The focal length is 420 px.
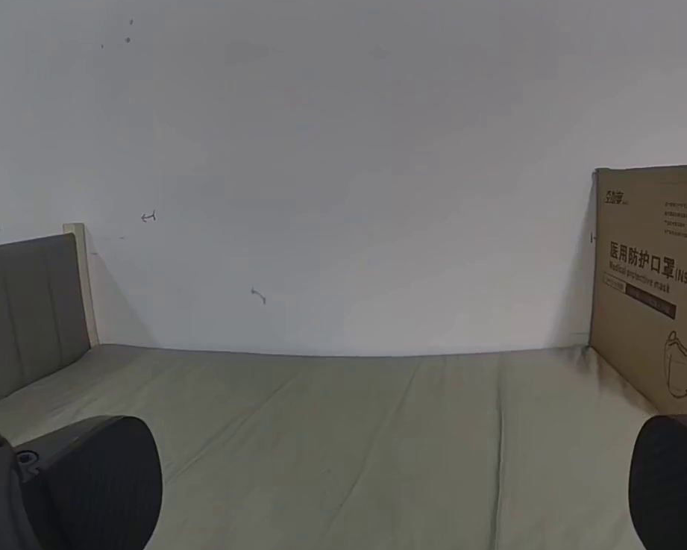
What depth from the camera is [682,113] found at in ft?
2.946

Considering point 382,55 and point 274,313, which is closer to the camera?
point 382,55

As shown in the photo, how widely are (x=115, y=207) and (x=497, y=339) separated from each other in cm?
117.8

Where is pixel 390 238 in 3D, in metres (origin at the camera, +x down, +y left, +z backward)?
(-0.094, -0.121, -1.088)

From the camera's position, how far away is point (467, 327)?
1109mm

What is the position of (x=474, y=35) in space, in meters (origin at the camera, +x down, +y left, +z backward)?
(-0.625, -0.336, -0.949)

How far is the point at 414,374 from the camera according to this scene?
1001 millimetres

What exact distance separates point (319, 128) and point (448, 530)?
0.935 meters

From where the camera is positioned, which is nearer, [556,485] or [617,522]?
[617,522]

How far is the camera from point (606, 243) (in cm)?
95.6

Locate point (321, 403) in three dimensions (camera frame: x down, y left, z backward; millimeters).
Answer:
(275, 49, -885)

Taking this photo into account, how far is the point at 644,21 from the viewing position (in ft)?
2.808

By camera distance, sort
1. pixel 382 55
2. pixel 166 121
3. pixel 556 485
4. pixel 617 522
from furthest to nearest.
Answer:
pixel 166 121 > pixel 382 55 > pixel 556 485 > pixel 617 522

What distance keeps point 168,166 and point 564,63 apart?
44.88 inches

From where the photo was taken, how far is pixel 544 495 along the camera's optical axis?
0.525 m

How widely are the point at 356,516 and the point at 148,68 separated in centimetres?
123.2

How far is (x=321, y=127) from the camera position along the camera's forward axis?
3.453ft

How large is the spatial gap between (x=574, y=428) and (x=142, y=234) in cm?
120.2

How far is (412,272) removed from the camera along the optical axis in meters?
1.098

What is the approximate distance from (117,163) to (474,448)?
3.918 ft

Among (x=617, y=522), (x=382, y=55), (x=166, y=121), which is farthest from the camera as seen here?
(x=166, y=121)

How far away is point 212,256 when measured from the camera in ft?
3.798
